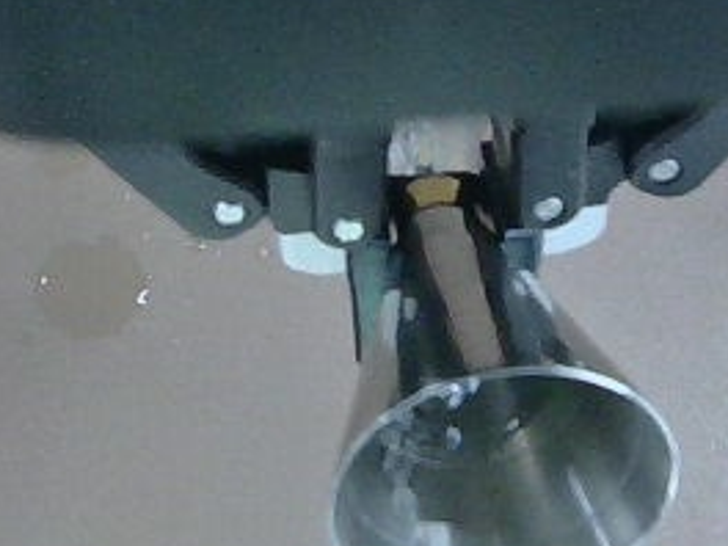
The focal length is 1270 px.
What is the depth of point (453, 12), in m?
0.069
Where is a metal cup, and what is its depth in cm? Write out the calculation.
Location: (508, 470)
Opposite edges: (332, 527), (574, 327)
Apparent size = √((574 − 332)² + (527 − 327)²) = 314 px
True size ≈ 4.7 cm
Distance from the camera = focal length × true size ÷ apparent size = 1270 × 4.7 ÷ 314 = 19.0 cm
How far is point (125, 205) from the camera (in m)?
0.356
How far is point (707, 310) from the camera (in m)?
0.392
